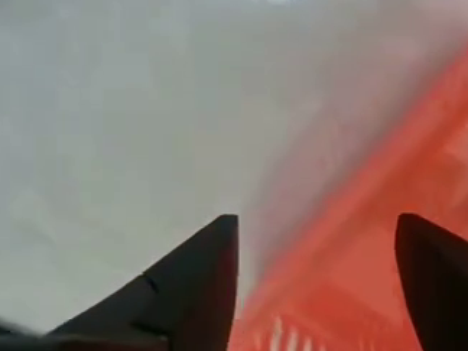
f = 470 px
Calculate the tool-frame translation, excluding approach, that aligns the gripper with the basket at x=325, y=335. right by 0.3 inches; down by 3.4 inches
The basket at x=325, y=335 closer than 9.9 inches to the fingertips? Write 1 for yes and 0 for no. 1
